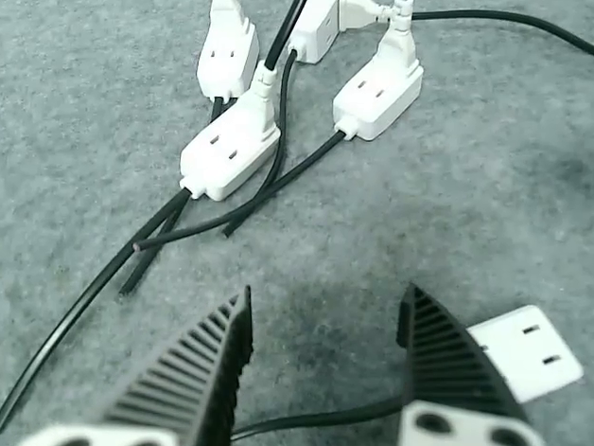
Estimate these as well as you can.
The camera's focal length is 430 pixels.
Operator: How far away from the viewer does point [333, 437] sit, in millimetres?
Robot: Roughly 140 millimetres from the viewpoint.
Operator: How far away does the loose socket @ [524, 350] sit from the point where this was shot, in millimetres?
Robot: Its depth is about 139 millimetres.
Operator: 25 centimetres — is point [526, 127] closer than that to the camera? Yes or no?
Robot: Yes
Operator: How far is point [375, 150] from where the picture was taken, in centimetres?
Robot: About 19.1 centimetres.
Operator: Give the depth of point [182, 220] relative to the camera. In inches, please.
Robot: Its depth is about 7.1 inches.
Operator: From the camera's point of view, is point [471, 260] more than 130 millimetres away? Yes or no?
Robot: Yes
